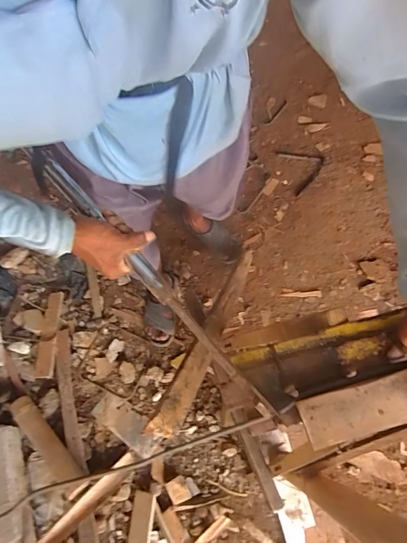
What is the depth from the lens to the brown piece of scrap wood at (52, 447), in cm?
114.5
